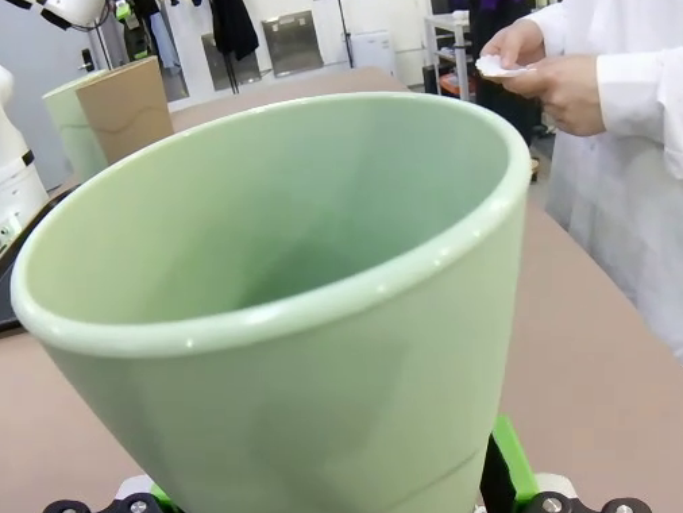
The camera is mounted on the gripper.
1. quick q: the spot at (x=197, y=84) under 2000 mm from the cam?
No.
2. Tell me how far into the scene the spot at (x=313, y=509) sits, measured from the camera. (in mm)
70 mm.
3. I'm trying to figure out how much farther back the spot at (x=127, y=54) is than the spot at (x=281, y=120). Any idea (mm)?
3423 mm.
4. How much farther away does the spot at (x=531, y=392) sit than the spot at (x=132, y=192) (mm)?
124 mm.
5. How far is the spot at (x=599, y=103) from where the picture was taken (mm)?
381 mm.
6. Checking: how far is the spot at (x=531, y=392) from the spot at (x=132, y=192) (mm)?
200 mm.
